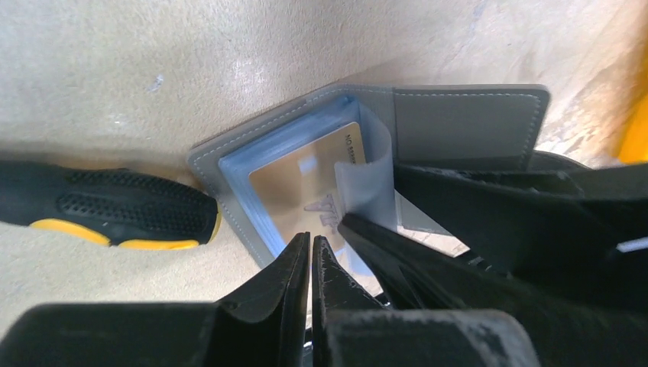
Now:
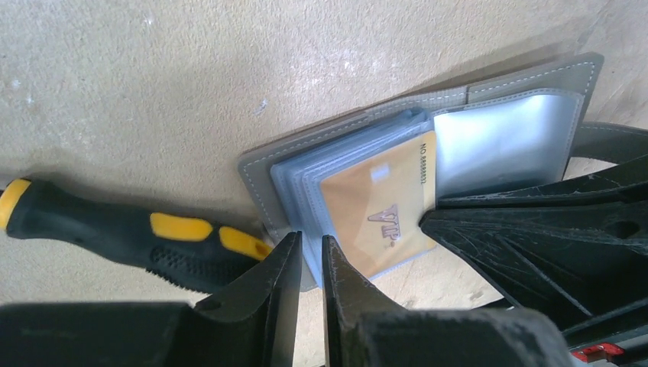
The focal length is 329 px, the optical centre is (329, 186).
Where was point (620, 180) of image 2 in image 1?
moved
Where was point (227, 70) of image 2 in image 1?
[110, 44]
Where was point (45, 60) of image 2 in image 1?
out of view
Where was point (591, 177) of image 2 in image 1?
moved
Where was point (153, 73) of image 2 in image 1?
[17, 46]
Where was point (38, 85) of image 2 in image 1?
out of view
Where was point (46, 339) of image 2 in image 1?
on the gripper
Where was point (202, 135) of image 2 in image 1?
[93, 115]
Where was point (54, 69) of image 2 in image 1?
out of view
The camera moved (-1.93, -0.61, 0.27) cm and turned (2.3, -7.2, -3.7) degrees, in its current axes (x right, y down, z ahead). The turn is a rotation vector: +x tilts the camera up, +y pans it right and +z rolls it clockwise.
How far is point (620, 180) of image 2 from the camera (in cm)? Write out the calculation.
Match in image 1: it moved, so can't triangulate
Depth by eye ≈ 13.3 cm
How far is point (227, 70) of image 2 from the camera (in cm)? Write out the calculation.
Match in image 1: (110, 44)
Lens distortion: small
With the camera's turn undone = (110, 44) rotated by (-2.3, 7.2, 3.7) degrees = (176, 57)
Shift in x = 176 - 227 = -51 px
Pixels from centre = 176 - 329 = -153 px
Depth = (focal length × move right - pixels from centre × move ahead) / shift = (329 × (-1.93) - (-153) × 0.27) / (-51) = (-634.97 - (-41.31)) / (-51) = -593.66 / (-51) = 11.6 cm
